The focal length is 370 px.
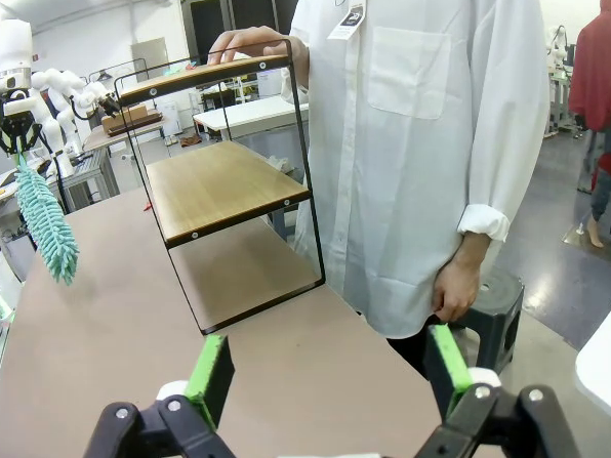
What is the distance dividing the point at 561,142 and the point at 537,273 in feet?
8.055

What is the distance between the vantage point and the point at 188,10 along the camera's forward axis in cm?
513.2

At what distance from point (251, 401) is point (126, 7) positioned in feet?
20.698

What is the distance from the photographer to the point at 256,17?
225.53 inches

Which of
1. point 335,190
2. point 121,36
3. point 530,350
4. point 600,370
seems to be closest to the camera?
point 600,370

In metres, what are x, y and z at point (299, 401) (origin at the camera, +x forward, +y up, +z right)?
(0.394, -0.198, -0.007)

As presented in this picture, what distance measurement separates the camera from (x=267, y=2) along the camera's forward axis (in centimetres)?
567.4

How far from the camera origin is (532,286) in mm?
1565

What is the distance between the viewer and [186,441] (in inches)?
3.15

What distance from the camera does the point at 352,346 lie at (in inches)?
18.04

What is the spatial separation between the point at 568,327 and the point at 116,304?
1.665 metres

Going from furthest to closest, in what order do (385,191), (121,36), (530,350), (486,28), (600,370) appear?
(121,36) → (530,350) → (385,191) → (486,28) → (600,370)

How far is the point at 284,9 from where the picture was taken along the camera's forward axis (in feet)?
19.262

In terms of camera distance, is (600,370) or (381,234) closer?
(600,370)

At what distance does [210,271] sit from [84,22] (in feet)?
19.679

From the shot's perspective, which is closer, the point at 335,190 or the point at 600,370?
the point at 600,370

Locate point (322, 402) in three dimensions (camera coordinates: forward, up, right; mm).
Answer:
(388, -197, 19)

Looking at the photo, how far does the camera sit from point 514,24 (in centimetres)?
35.9

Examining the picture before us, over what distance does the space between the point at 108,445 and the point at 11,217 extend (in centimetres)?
298.6

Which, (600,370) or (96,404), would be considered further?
(96,404)

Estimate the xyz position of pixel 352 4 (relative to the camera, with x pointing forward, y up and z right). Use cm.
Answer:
(47.5, 33.2, 6.7)

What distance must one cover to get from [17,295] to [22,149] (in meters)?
0.469

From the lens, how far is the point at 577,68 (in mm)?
1391
